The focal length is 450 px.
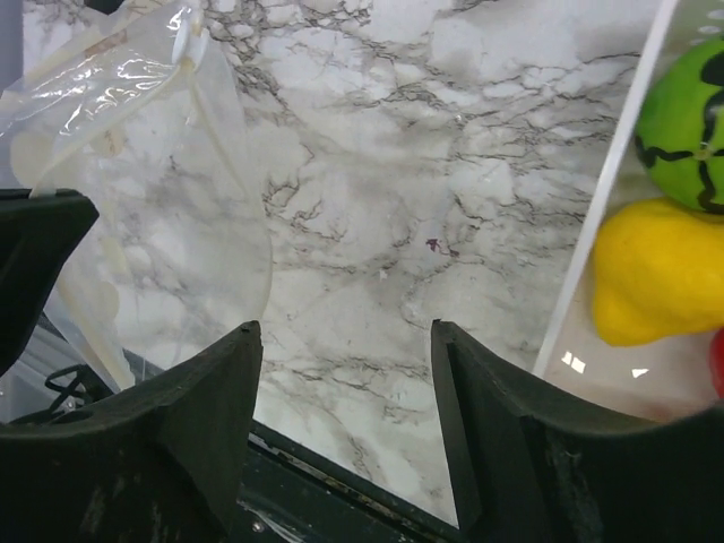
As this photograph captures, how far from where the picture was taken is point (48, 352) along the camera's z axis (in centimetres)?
56.5

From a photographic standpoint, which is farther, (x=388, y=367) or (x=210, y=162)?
(x=210, y=162)

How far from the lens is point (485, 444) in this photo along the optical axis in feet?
0.28

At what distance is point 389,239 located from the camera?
0.33 meters

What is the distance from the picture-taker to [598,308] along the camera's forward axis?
0.25 metres

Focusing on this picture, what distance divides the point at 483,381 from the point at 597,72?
246mm

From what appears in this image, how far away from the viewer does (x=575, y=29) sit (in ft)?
0.85

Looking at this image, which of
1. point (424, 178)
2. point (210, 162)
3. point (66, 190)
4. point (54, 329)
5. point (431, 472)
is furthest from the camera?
point (54, 329)

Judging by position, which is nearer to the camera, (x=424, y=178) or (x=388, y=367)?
(x=424, y=178)

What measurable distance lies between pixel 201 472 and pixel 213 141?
1.126 ft

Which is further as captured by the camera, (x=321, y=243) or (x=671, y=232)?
(x=321, y=243)

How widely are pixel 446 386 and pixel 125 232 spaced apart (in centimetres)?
44.2

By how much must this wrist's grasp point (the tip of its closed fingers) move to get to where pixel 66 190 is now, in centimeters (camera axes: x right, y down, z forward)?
(-12.0, -5.5, 3.5)

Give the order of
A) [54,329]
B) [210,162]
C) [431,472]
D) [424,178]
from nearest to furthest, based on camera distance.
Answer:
[424,178] < [431,472] < [210,162] < [54,329]

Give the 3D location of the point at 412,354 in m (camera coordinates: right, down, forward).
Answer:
(0.036, 0.061, 0.338)

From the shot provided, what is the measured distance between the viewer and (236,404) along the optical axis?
0.395 feet

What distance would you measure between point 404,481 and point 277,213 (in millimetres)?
244

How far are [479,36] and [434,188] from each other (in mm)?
100

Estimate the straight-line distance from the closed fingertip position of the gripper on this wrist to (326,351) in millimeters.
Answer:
229

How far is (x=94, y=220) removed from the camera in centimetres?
19.6

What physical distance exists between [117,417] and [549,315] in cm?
27.1

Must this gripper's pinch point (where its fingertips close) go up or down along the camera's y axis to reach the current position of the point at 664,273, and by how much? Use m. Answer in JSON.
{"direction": "up", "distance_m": 0.020}

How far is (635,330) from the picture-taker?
0.24 metres

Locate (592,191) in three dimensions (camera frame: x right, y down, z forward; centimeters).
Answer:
(13.8, -5.1, 26.8)

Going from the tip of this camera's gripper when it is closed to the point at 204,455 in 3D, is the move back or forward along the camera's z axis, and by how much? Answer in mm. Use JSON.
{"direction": "back", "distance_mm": 52}

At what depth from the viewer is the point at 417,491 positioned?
13.96 inches

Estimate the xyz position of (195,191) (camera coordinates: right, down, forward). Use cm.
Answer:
(-15.8, -7.7, 41.0)
